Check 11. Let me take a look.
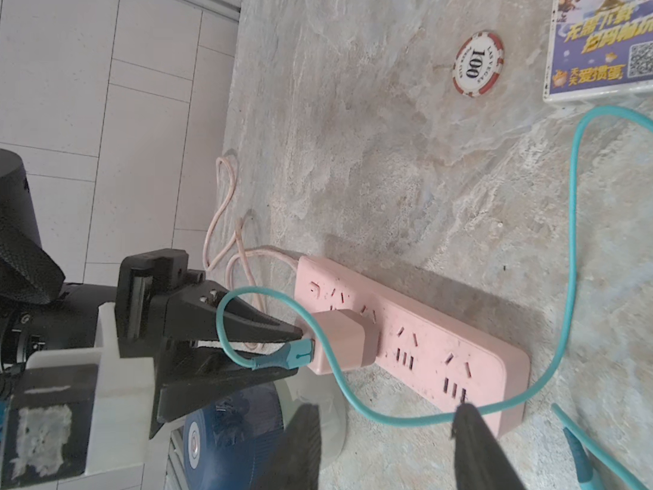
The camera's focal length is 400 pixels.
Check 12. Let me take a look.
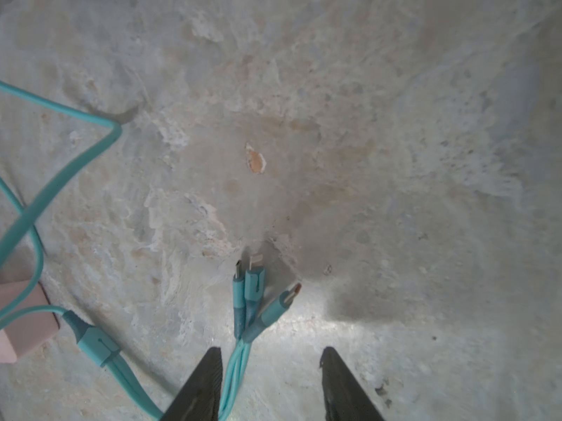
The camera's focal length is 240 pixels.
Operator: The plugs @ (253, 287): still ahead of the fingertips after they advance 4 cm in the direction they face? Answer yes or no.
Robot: No
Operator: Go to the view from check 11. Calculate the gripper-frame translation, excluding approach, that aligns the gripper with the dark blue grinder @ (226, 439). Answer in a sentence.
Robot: Move 11.3 cm left and 18.3 cm down.
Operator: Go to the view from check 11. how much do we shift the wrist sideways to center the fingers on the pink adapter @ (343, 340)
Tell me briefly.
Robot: Probably 2.9 cm left.
